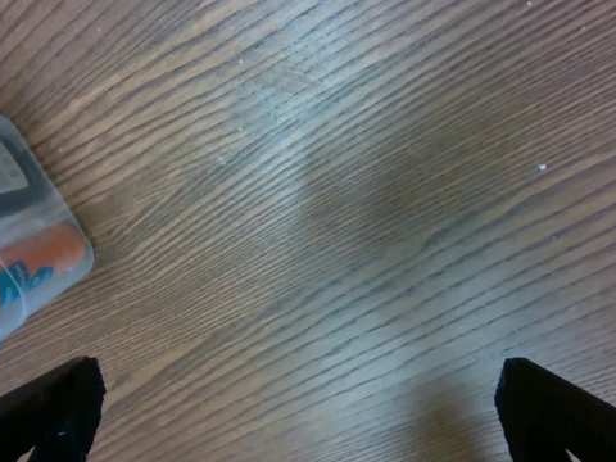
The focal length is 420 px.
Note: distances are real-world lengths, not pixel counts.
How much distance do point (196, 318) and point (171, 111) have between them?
0.427 feet

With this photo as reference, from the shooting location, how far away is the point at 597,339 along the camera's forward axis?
23.9cm

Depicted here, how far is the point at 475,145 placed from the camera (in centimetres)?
21.6

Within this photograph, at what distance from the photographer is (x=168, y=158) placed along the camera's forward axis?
238 millimetres

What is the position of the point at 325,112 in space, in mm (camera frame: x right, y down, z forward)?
(9, -63, 220)

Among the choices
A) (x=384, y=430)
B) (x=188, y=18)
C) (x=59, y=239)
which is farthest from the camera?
(x=384, y=430)

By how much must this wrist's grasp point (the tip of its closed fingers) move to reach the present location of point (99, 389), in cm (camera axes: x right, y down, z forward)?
(-4.5, 0.3, 0.0)

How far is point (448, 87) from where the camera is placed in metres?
0.209

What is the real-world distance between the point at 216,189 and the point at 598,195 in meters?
0.203

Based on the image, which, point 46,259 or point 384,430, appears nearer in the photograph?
point 46,259

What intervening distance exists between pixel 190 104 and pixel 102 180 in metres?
0.074

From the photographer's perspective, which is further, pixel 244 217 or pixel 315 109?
pixel 244 217

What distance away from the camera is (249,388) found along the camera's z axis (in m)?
0.279

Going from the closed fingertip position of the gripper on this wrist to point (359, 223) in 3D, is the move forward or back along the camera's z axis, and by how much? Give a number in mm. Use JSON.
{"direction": "forward", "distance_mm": 141}

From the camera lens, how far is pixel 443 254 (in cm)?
23.6

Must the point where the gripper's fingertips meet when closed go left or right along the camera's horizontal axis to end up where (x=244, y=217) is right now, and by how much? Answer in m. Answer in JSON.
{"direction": "left", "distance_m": 0.034}

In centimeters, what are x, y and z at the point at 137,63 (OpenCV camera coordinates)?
(-9.4, -9.2, 22.4)

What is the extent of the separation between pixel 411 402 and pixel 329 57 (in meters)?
0.212

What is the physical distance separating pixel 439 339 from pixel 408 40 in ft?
0.550

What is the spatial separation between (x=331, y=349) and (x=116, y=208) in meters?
0.160

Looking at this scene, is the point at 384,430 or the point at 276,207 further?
the point at 384,430

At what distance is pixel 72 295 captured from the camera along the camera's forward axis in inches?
10.83

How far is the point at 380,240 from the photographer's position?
23.7 centimetres

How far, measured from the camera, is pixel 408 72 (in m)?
0.209

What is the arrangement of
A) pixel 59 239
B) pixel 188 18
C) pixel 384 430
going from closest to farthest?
1. pixel 188 18
2. pixel 59 239
3. pixel 384 430

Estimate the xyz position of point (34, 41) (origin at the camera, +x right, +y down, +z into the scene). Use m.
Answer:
(-0.155, -0.107, 0.228)

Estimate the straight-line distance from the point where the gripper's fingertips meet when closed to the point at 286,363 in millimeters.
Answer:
183
